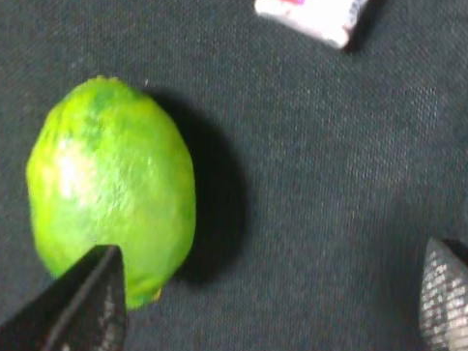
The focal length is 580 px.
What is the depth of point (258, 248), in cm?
26.6
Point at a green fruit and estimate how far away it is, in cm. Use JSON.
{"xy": [111, 182], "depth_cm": 20.5}
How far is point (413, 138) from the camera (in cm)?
25.4
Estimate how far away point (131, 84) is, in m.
0.254
